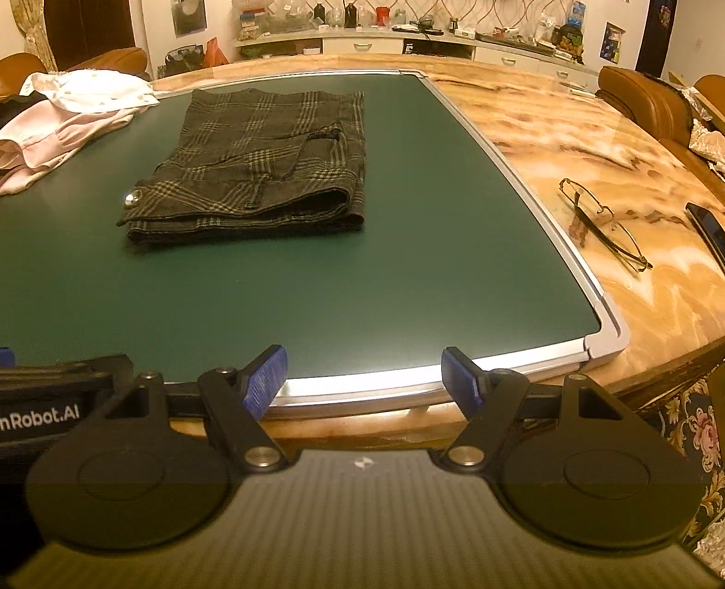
Does the camera see the surface at (608,437) from a shorter distance than the green framed board at (315,268)? True or false?
True.
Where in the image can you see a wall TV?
I don't see a wall TV.
What's the distance to the long white sideboard at (409,44) from the camera position in m?
Maybe 1.599 meters.
